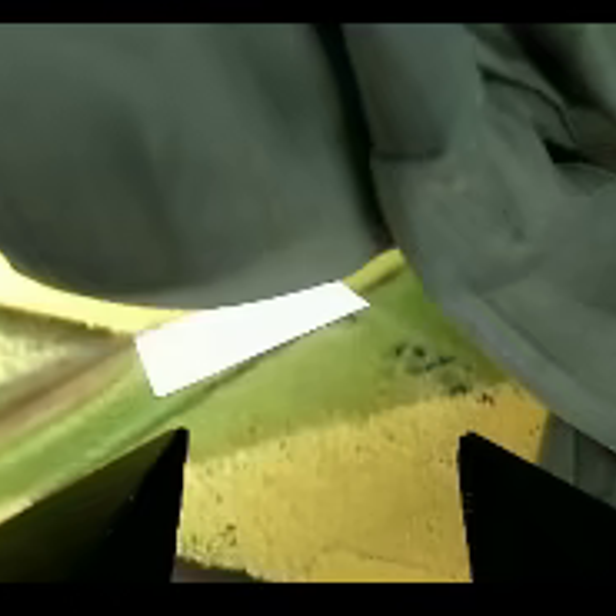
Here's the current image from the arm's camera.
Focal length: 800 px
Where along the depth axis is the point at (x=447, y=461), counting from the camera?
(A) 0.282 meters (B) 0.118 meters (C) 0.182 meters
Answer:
A
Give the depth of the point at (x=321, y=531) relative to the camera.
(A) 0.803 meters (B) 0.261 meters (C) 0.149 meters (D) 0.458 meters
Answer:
B
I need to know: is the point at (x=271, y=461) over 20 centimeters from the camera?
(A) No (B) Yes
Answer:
B
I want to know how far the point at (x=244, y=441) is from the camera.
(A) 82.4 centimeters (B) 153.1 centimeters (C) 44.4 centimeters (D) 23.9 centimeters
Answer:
D
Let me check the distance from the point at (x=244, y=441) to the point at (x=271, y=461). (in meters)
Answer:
0.012 meters.
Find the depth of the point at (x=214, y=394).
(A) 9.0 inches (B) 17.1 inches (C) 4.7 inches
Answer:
A
